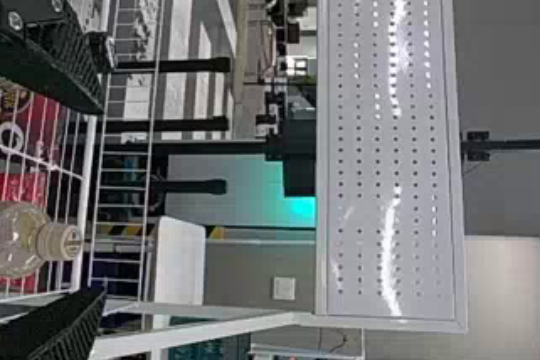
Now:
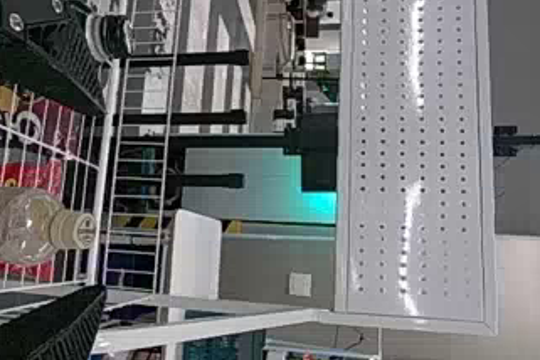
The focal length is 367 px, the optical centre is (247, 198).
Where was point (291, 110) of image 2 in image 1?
[273, 115]
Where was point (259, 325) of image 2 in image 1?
[243, 329]
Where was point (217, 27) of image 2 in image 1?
[199, 34]
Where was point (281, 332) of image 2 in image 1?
[266, 335]
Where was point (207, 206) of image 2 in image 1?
[190, 212]
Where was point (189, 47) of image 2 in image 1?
[170, 54]
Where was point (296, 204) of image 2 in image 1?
[278, 209]
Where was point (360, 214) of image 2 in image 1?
[339, 219]
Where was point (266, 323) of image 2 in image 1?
[249, 327]
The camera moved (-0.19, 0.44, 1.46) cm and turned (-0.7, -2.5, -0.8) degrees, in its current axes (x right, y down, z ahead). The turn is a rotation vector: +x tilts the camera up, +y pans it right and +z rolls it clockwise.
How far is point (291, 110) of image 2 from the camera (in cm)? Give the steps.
In image 1: (273, 115)
Lens distortion: small
With the camera's turn undone = (273, 115) rotated by (0.7, 2.5, 0.8) degrees = (290, 110)
Disparity in x = 290 - 291 = -1 px, too small to triangulate
Depth by eye: about 955.0 cm
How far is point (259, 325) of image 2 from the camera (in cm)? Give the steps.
In image 1: (243, 329)
Lens distortion: small
With the camera's turn undone = (243, 329) rotated by (0.7, 2.5, 0.8) degrees = (257, 324)
Disparity in x = 257 - 259 = -2 px, too small to triangulate
Depth by eye: about 37.5 cm
